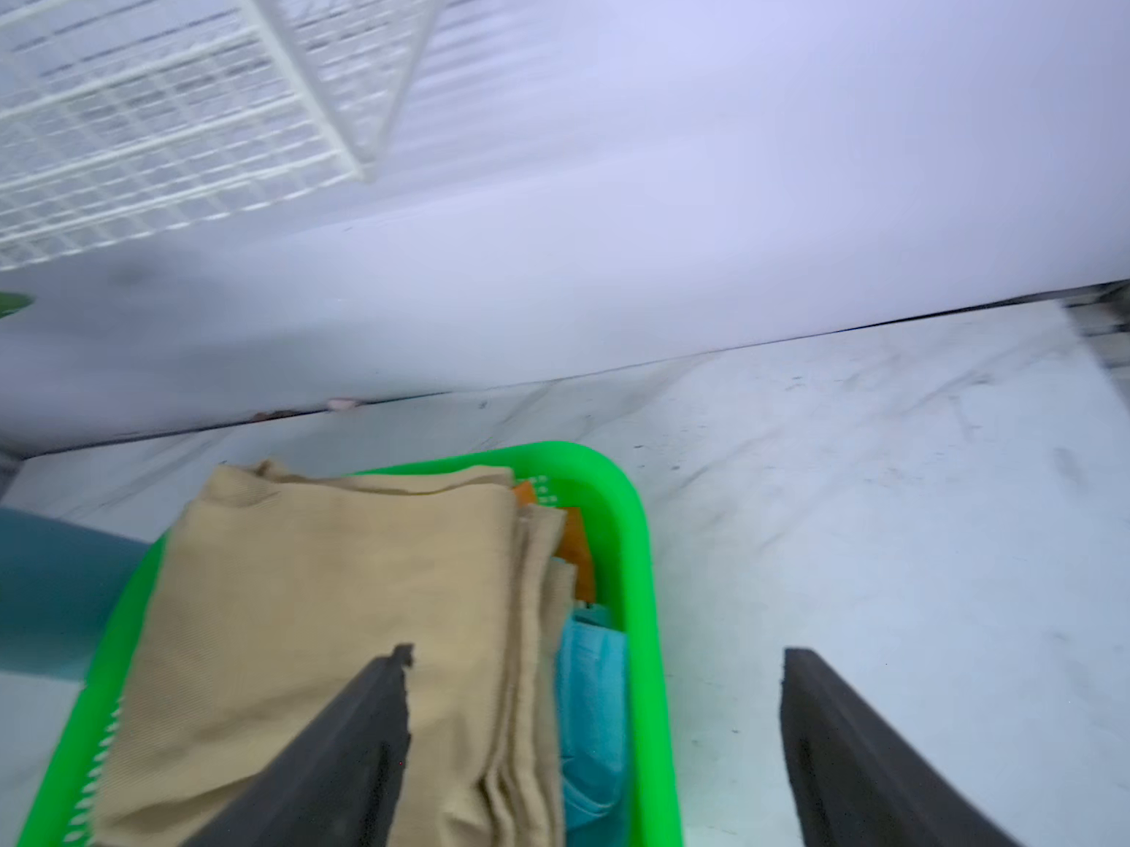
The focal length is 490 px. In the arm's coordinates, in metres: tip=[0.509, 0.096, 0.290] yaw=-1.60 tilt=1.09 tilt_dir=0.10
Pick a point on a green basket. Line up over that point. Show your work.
Green basket: at (576, 477)
Where the gripper would land: (692, 745)
Gap right in the image: about -0.055 m
Gap up in the image: about 0.138 m
Image right, in the arm's axes = (cos(yaw), sin(yaw)) = (cos(-1.60), sin(-1.60)) = (-0.029, -1.000)
Image up, in the arm's axes = (-sin(yaw), cos(yaw)) = (1.000, -0.029)
Move = gap right * image right + gap up * image up = -0.055 * (-0.029, -1.000) + 0.138 * (1.000, -0.029) = (0.140, 0.051) m
Target = tip + move = (0.509, 0.096) + (0.140, 0.051) = (0.649, 0.147) m
Distance to move = sqrt(0.140^2 + 0.051^2) = 0.149 m
Lined up before moving (within 0.02 m)? 0.149 >= 0.02, so no
